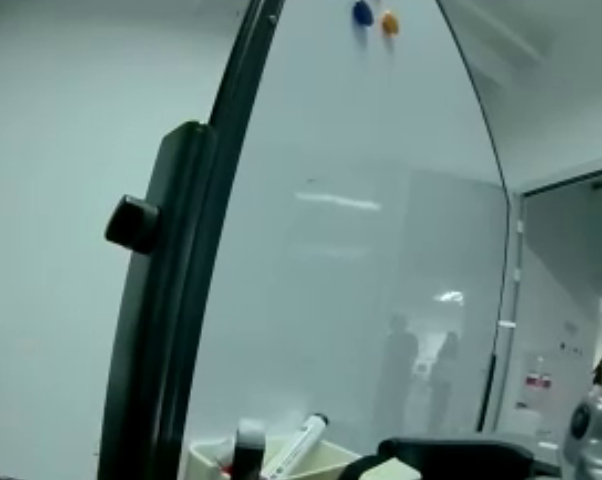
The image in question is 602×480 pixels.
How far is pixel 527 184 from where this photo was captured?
7.395 ft

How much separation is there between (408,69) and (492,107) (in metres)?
3.010

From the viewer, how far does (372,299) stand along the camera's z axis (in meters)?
0.316

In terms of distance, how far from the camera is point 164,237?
149 mm

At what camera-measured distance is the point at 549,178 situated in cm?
209.7

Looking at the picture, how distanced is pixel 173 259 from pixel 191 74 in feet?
6.496

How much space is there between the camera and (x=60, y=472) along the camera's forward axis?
1.111 meters

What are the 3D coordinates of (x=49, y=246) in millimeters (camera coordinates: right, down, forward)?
(-1163, -39, 1357)

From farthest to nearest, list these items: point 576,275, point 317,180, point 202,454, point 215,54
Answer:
point 576,275 → point 215,54 → point 317,180 → point 202,454

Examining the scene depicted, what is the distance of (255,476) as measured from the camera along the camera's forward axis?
0.116m

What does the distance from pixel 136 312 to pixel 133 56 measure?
208.0 cm

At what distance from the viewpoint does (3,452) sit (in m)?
1.028

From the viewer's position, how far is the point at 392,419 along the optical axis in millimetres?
361

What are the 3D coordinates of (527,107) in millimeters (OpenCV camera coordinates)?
(1748, -1138, 2461)

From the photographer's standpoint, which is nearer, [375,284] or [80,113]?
[375,284]

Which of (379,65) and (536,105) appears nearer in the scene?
(379,65)

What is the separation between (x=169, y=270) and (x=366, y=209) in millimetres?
209

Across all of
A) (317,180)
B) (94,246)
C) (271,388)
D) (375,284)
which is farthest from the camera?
(94,246)

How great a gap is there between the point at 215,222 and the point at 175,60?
6.595 feet

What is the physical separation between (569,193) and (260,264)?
3.067 meters

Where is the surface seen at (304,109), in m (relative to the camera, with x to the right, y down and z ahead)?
(0.003, -0.096, 0.251)

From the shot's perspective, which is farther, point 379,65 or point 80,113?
point 80,113

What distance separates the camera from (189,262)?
6.38 inches
